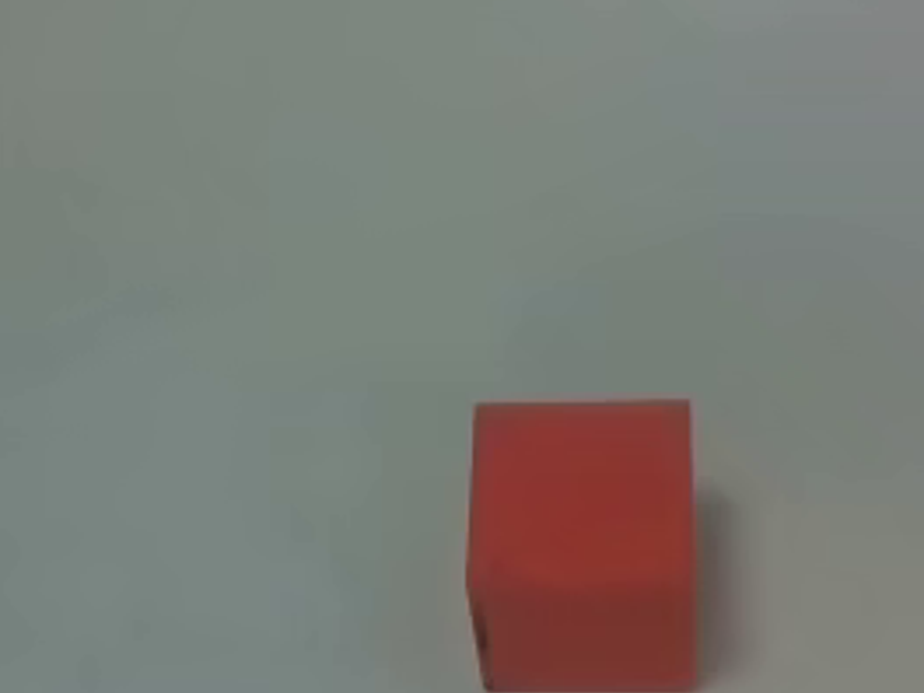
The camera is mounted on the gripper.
From where this photo was taken, how far away is the red block located at [586, 544]? Round it. Write numbers in words.
Answer:
Fifteen inches
Would you say the red block located at [586, 544] is wider than 3 inches?
Answer:
No
